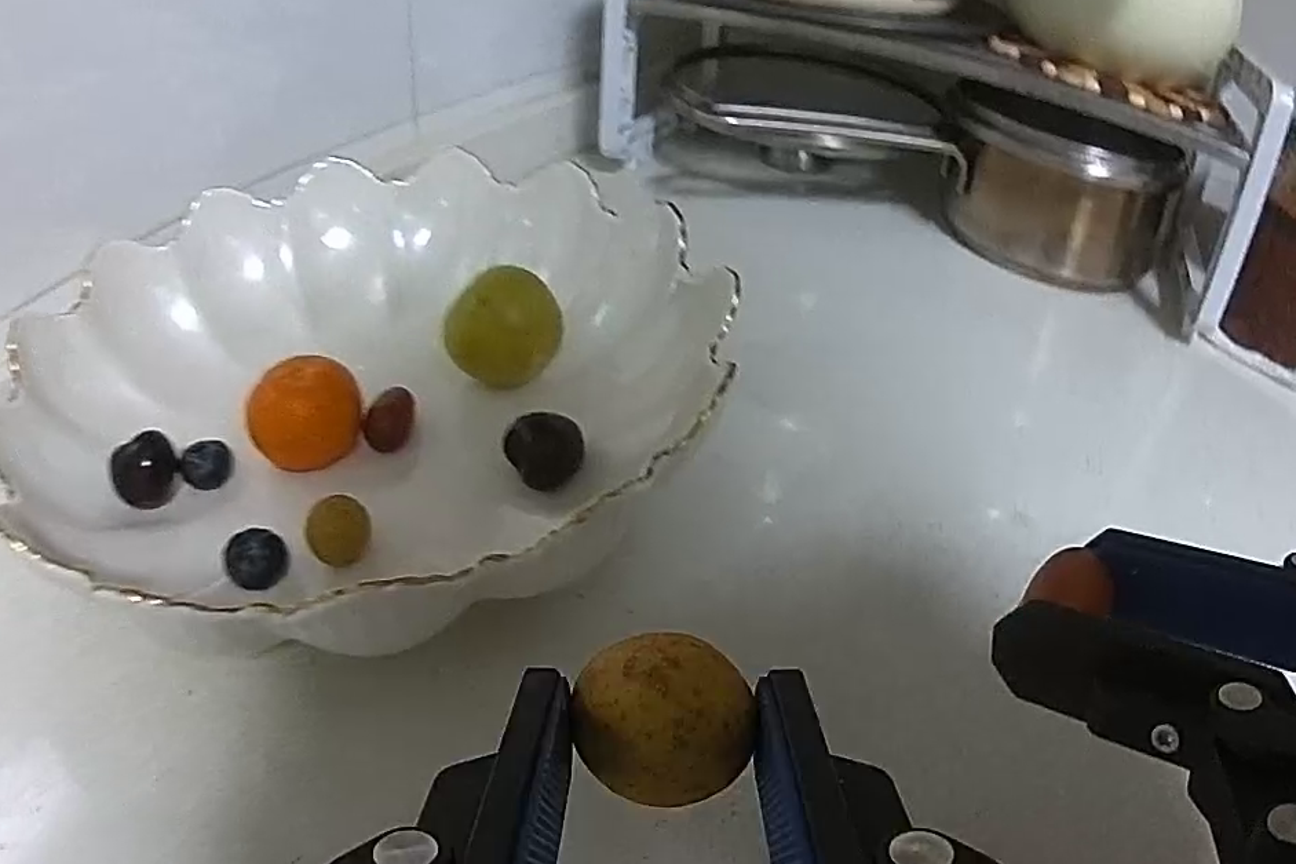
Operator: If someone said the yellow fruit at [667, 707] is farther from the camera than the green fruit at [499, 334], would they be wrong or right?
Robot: Wrong.
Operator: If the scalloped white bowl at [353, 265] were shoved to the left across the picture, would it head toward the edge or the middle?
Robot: The edge.
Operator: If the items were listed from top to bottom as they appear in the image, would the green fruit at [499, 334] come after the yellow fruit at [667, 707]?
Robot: No.
